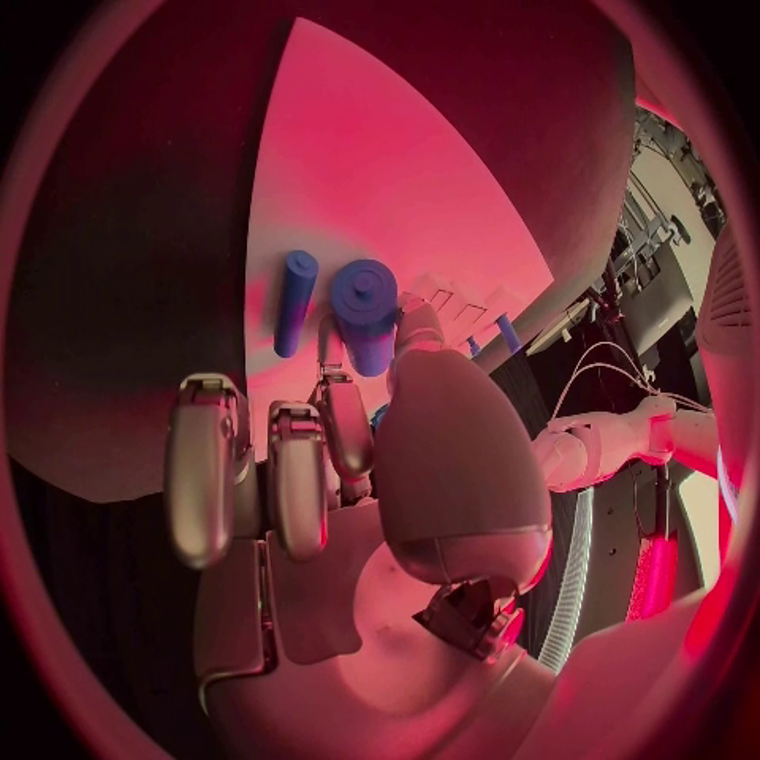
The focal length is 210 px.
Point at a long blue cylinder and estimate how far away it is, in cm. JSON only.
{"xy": [301, 268], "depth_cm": 7.8}
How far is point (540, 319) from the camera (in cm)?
42.7
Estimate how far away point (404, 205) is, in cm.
8.6
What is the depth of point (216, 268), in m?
0.072
